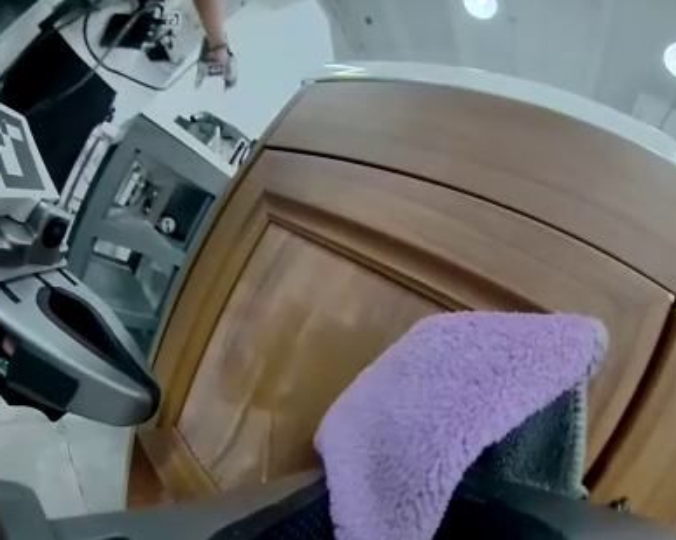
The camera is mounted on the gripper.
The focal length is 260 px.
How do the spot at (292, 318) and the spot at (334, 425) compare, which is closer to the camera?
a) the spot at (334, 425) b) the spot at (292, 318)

a)

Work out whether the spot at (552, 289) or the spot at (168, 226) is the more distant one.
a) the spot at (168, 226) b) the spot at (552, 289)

a)

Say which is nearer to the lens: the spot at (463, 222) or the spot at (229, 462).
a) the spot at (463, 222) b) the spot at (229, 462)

a)

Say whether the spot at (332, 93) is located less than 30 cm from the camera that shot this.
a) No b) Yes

b)

